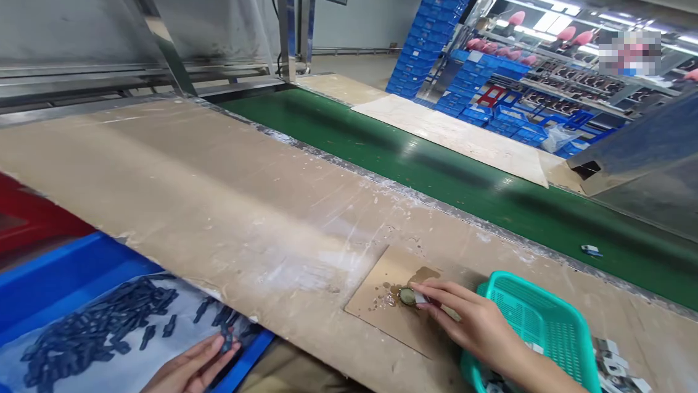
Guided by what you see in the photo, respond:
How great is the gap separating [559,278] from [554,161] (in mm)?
867

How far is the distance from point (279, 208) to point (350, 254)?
17.6 centimetres

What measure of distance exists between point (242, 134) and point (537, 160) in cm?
114.4

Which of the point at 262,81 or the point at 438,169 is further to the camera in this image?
the point at 262,81

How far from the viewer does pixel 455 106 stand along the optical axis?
272.5cm

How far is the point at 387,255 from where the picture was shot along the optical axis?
0.349 metres

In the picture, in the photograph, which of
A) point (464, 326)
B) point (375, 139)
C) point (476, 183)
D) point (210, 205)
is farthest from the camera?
point (375, 139)

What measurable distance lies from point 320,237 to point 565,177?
1.061m

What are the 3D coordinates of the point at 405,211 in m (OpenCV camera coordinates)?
(0.128, 0.045, 0.438)

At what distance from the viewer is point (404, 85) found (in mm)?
2696

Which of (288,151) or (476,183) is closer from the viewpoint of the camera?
(288,151)

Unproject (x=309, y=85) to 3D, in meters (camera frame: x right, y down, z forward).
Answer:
(-0.169, -0.625, 0.867)

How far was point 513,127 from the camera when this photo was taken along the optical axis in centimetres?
282.8

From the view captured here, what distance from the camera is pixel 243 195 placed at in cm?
38.4

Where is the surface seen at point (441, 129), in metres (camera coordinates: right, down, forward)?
(0.396, -0.377, 0.840)

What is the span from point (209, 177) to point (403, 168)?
0.463m

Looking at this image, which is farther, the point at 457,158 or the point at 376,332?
the point at 457,158

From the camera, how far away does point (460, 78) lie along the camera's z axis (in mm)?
2386

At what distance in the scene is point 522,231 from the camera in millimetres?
468

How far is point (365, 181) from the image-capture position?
0.483 m

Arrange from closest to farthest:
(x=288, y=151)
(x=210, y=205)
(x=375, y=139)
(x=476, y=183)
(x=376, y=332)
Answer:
(x=376, y=332), (x=210, y=205), (x=288, y=151), (x=476, y=183), (x=375, y=139)

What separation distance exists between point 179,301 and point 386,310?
1.437 feet

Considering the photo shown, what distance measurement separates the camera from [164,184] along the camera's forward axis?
36.6 centimetres
